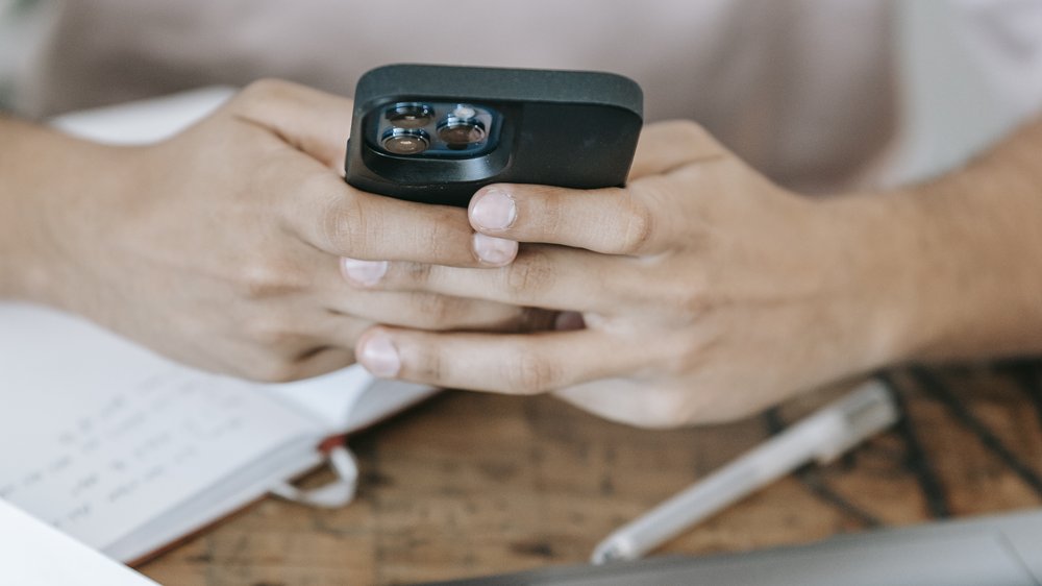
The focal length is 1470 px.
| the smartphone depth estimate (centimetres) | 37 |
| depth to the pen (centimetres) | 49 |
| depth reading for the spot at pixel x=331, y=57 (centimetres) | 66 |
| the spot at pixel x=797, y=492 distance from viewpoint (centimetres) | 50 |
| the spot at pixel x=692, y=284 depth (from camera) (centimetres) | 44 |
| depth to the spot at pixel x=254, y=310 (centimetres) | 44 |
